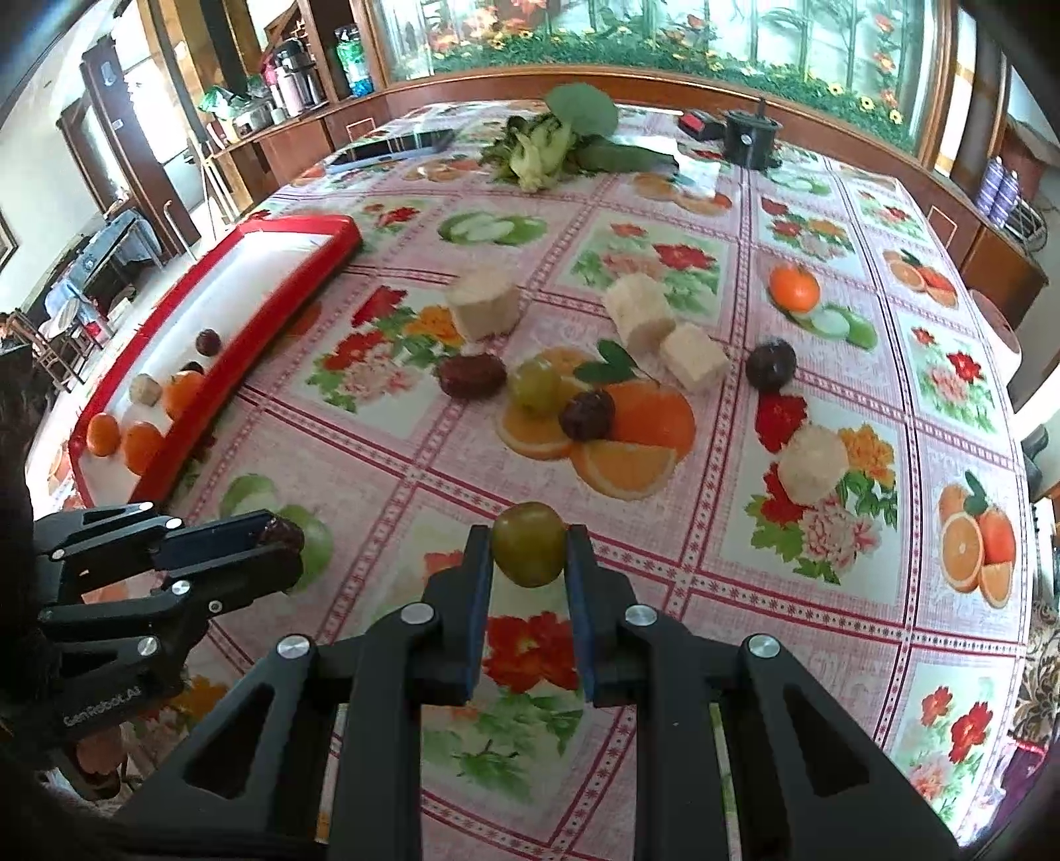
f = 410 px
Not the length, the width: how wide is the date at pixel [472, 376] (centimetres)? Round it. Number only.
2
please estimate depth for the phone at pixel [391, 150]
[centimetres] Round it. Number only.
39
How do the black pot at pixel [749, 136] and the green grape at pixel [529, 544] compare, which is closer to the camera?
green grape
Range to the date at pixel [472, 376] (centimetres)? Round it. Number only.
18
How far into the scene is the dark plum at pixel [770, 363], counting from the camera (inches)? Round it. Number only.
7
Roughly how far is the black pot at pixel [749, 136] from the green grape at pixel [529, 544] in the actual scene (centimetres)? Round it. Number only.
45
